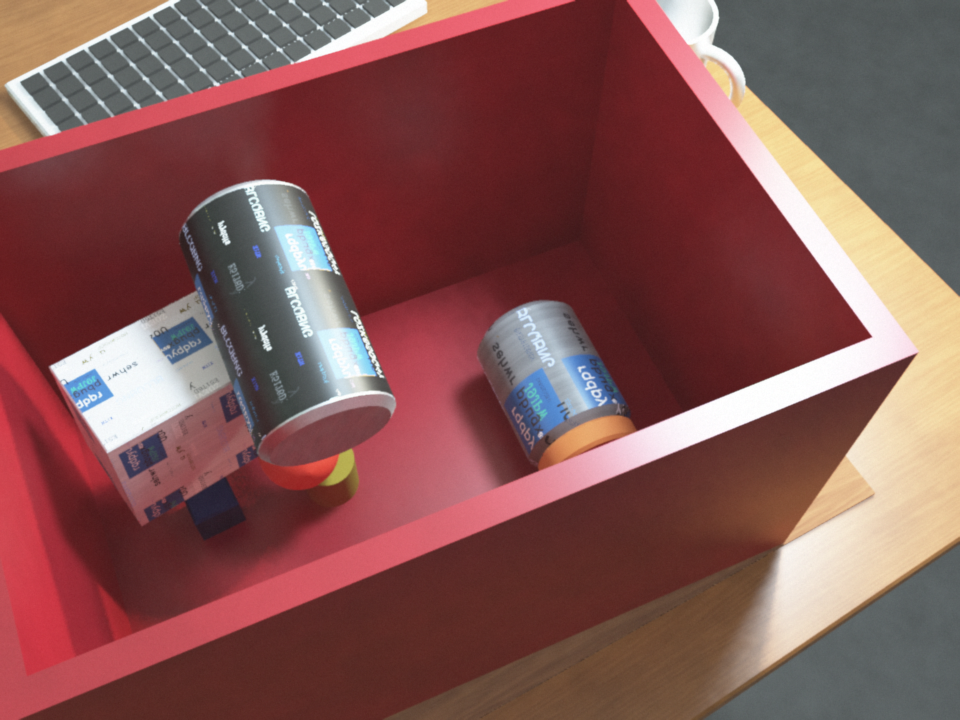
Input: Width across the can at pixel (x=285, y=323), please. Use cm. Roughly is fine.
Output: 6 cm
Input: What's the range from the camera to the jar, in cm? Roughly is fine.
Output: 61 cm
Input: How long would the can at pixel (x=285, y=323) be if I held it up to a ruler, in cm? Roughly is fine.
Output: 13 cm
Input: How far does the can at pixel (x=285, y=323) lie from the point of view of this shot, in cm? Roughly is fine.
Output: 47 cm
